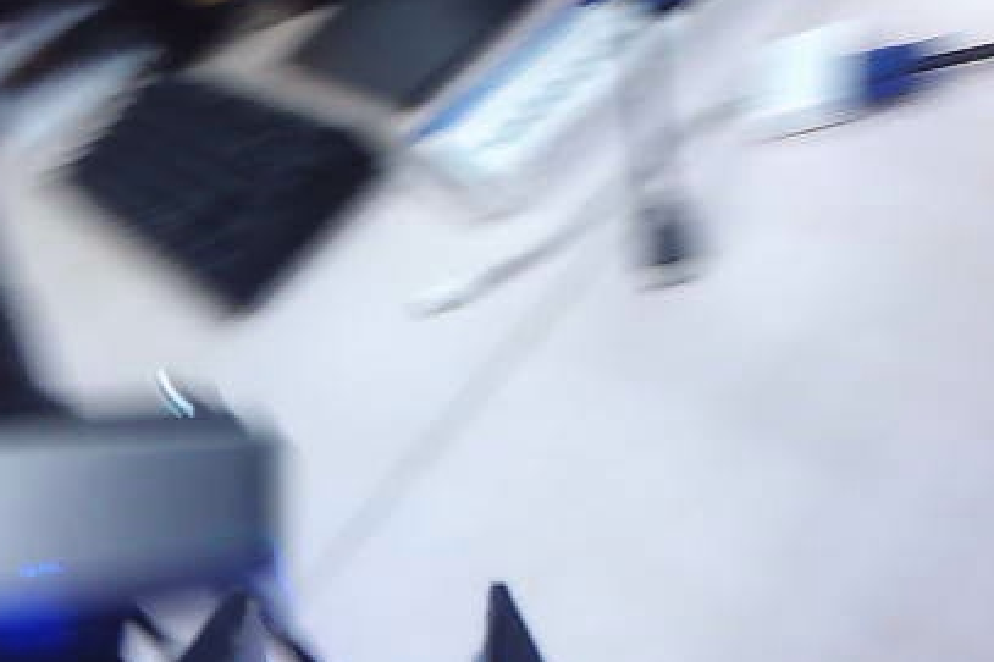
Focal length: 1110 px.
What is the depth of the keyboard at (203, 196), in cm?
74.2
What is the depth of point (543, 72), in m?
0.639
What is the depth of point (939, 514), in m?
0.354
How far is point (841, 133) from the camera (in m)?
0.507
